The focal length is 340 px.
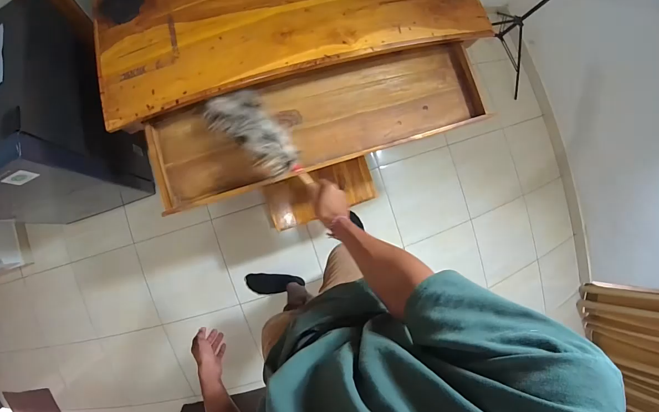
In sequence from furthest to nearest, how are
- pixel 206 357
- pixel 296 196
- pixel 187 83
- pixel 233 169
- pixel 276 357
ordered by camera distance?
pixel 296 196
pixel 233 169
pixel 187 83
pixel 206 357
pixel 276 357

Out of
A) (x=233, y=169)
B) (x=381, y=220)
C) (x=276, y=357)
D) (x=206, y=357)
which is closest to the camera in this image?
(x=276, y=357)

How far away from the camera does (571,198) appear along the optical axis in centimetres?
179.0

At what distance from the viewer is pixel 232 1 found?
768 mm

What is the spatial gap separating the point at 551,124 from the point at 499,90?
1.406 ft

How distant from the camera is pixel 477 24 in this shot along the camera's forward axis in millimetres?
897

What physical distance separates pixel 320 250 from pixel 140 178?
0.851m

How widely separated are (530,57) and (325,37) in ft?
5.185

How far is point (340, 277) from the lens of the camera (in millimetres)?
732

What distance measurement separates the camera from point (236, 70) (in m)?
0.776

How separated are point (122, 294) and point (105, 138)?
76.2 cm

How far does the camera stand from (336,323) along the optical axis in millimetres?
510

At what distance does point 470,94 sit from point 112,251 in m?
1.626

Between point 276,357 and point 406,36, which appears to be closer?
point 276,357

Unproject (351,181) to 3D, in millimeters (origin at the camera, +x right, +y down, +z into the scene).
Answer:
(77, -87, 1186)

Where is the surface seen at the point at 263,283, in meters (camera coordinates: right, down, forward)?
(-0.295, 0.350, 1.489)

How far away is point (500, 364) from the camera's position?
0.694 feet

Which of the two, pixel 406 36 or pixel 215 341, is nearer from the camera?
pixel 215 341

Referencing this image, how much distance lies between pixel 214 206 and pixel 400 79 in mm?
968

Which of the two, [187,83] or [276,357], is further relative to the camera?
[187,83]

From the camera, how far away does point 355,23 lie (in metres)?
0.830

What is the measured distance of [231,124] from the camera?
81.4 cm

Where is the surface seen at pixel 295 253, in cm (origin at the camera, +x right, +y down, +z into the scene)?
(-14.6, 20.6, 147.6)
